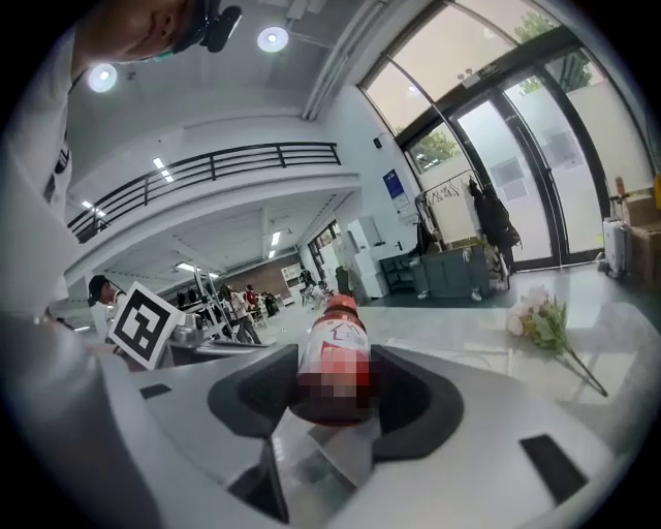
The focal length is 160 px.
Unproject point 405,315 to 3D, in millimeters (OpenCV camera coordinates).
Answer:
(278, 183, 566)

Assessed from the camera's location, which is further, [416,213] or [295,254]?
[295,254]

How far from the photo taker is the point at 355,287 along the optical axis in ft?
12.249

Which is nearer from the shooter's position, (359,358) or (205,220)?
(359,358)

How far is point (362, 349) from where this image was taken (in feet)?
0.267

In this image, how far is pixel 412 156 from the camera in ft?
7.250

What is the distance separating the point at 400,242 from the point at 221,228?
3.609 metres

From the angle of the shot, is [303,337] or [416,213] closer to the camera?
[303,337]

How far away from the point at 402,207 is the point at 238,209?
2.705 metres

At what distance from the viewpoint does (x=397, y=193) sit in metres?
2.447

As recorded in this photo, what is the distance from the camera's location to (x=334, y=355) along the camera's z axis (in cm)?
7.7

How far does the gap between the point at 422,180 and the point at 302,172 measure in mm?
2102

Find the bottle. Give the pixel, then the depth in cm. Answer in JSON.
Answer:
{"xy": [334, 352], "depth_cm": 7.8}

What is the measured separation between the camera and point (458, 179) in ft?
5.267

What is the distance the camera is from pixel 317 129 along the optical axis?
309.2cm

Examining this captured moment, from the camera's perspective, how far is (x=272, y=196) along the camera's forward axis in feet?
7.448

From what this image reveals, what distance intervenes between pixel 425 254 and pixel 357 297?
192.0 centimetres

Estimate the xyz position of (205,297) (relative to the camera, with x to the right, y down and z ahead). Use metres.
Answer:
(-1.760, 0.384, 1.752)
